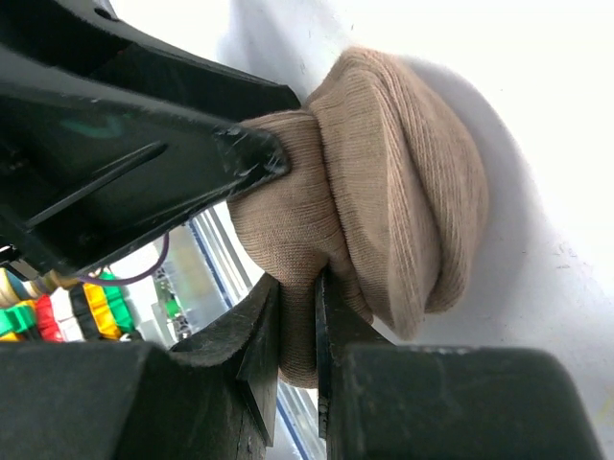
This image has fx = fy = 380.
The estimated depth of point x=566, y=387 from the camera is 0.03 metres.
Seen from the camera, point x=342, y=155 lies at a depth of 0.11 metres.
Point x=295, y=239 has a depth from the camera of 0.11 metres.
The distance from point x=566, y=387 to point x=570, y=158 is 0.05 metres.
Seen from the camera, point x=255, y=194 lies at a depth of 0.12 metres.
